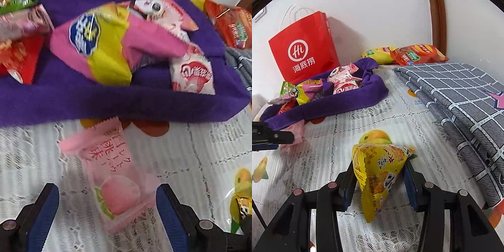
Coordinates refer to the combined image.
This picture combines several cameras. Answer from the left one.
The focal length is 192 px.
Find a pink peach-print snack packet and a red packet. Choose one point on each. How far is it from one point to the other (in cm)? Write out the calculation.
Pink peach-print snack packet: at (111, 170), depth ≈ 12.7 cm
Red packet: at (1, 62), depth ≈ 13.4 cm
Difference across the image ≈ 12.5 cm
Depth difference = 13.4 − 12.7 = 0.7 cm
Straight-line distance = √(difference across the image² + depth difference²) = √(12.5² + 0.7²) = 12.5 cm
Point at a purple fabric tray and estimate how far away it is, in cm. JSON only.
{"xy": [48, 105], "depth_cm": 12.6}
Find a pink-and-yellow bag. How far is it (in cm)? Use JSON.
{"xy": [101, 46], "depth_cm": 13.8}
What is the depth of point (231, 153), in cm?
18.2
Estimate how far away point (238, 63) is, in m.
0.24
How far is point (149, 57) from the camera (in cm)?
15.3
